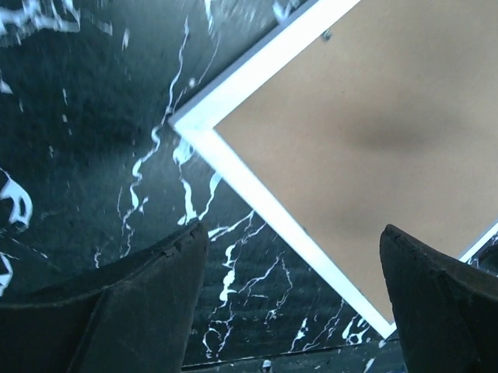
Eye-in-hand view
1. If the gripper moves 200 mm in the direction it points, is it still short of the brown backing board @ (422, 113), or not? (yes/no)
No
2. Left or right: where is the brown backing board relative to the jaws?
Right
